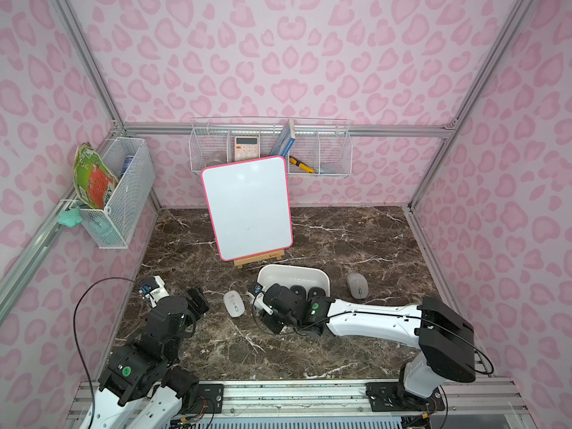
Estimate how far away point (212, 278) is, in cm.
100.3
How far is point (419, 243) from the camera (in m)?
1.122
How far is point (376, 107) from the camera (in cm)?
92.9
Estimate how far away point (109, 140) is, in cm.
89.2
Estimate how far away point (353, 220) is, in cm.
118.3
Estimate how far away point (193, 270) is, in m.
1.023
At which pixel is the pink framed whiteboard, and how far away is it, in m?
(246, 220), 0.953 m
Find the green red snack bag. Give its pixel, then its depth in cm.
(94, 180), 75.6 cm
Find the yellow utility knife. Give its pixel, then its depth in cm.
(303, 166), 99.4 cm
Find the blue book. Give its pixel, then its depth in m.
(284, 142), 0.892 m
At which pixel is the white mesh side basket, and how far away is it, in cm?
(114, 226), 74.7 cm
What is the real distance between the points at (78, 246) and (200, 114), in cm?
57.7
